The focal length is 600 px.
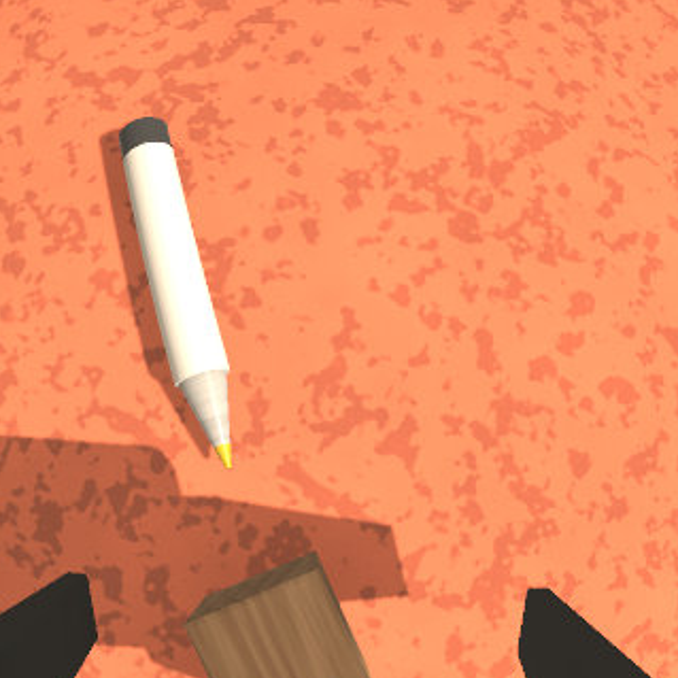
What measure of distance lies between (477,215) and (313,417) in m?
0.075

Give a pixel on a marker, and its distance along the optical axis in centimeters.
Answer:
(177, 277), 14.4 centimeters

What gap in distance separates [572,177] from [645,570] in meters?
0.122

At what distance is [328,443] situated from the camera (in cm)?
15.1

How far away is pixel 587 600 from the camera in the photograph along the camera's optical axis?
5.74 inches

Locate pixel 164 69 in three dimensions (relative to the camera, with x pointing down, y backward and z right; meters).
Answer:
(-0.088, -0.174, -0.055)

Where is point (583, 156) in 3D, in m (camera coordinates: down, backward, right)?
(-0.061, -0.177, 0.077)

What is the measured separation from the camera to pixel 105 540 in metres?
0.142

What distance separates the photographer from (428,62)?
18.0cm

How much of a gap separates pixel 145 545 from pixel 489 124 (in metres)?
0.159

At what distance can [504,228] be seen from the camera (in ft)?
0.553

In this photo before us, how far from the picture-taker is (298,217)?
16.5 cm

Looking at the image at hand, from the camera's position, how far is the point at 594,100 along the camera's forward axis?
0.183m

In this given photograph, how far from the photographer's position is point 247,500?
14.7 cm

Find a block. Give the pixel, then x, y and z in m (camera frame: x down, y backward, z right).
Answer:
(279, 651), at (0.064, -0.110, -0.013)
